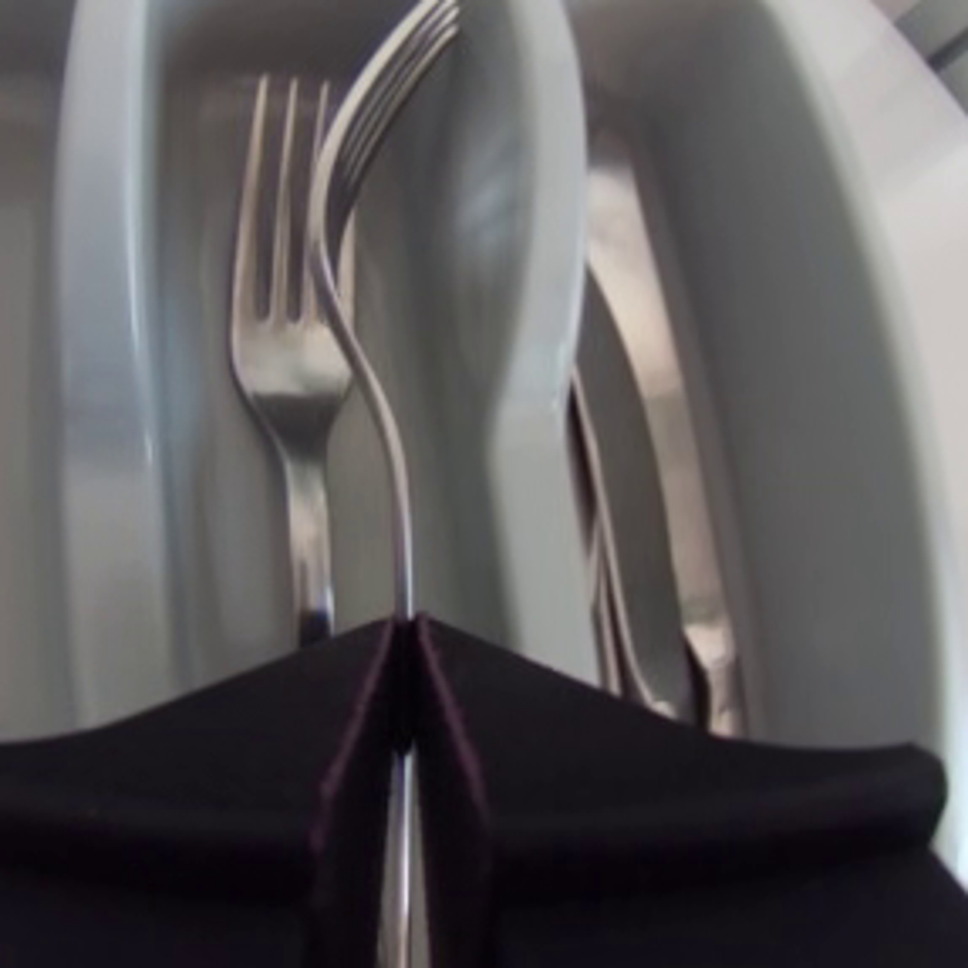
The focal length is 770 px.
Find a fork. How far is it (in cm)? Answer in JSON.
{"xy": [285, 352], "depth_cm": 13.4}
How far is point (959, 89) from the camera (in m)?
0.28
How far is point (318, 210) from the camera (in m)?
0.14
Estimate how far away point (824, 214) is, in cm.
12.6
